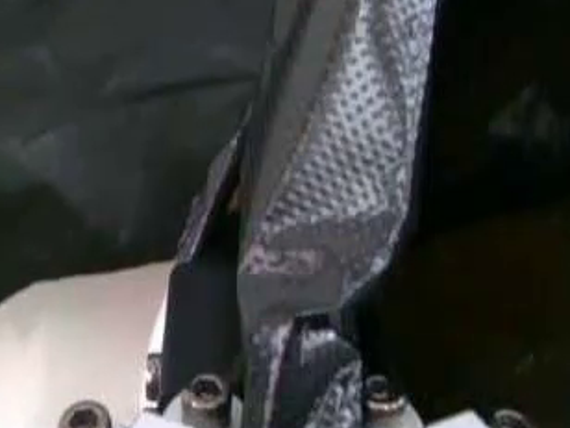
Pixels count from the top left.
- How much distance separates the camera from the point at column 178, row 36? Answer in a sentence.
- The depth at the point at column 178, row 36 is 0.328 m.
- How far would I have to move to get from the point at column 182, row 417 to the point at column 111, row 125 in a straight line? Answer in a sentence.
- In the real scene, the point at column 182, row 417 and the point at column 111, row 125 are separated by 0.249 m, point to point.
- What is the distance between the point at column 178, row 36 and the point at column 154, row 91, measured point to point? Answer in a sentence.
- Between the point at column 178, row 36 and the point at column 154, row 91, the distance is 0.026 m.
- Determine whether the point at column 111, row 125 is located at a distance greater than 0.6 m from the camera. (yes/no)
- no
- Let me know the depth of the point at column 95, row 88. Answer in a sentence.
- The point at column 95, row 88 has a depth from the camera of 0.314 m.
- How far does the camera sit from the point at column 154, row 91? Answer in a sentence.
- From the viewpoint of this photo, the point at column 154, row 91 is 0.332 m away.
